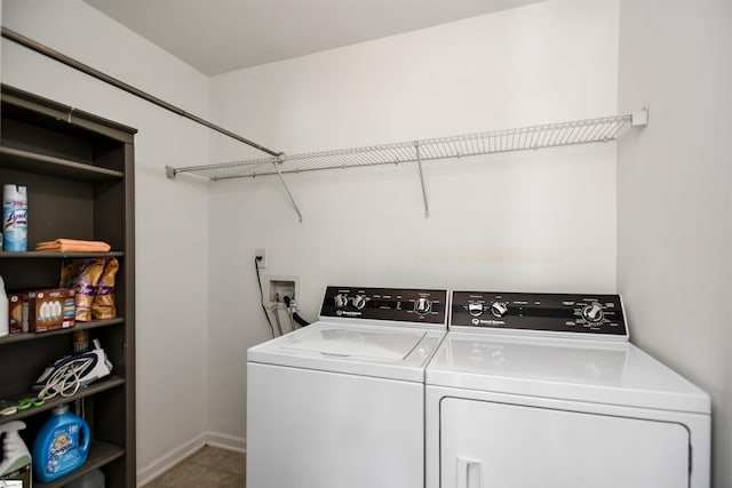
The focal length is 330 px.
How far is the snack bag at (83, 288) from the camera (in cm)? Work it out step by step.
Endpoints: (92, 258), (77, 321)
Physical size ≈ 30.8 cm
Apparent size = √((92 − 77)² + (321 − 258)²) = 65 px
Distance = focal length × physical size ÷ apparent size = 330 × 30.8 ÷ 65 = 156.4 cm
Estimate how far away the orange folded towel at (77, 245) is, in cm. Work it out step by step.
Endpoints: (37, 244), (111, 247)
Physical size ≈ 32.2 cm
Apparent size = √((111 − 37)² + (247 − 244)²) = 74 px
Distance = focal length × physical size ÷ apparent size = 330 × 32.2 ÷ 74 = 143.6 cm
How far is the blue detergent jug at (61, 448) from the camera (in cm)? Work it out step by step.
Endpoints: (61, 405), (61, 477)
Physical size ≈ 31.3 cm
Apparent size = 477 − 405 = 72 px
Distance = focal length × physical size ÷ apparent size = 330 × 31.3 ÷ 72 = 143.5 cm
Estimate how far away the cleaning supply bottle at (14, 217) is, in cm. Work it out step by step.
Endpoints: (15, 184), (14, 252)
Physical size ≈ 27.1 cm
Apparent size = √((15 − 14)² + (252 − 184)²) = 68 px
Distance = focal length × physical size ÷ apparent size = 330 × 27.1 ÷ 68 = 131.5 cm
